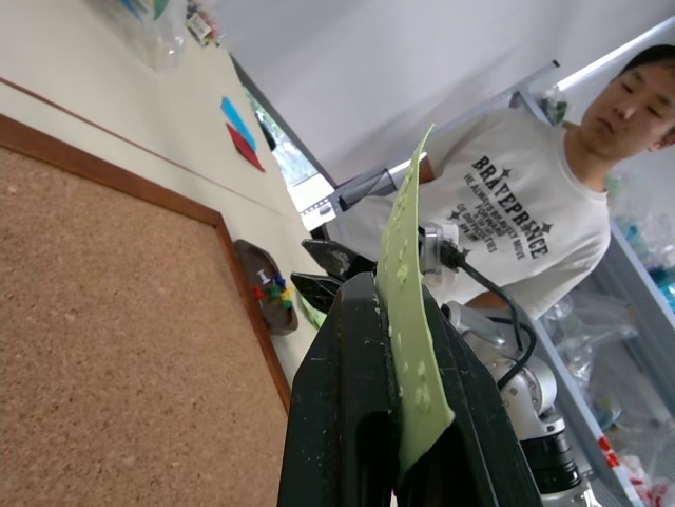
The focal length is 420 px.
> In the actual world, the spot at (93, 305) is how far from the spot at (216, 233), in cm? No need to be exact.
Around 17 cm.
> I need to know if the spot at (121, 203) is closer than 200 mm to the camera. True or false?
false
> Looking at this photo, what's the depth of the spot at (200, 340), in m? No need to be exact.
0.25 m.
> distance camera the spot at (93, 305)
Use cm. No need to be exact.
Somewhere near 18 cm.
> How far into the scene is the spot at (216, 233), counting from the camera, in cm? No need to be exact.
Around 35 cm.
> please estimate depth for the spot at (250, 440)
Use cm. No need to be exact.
The depth is 24 cm.
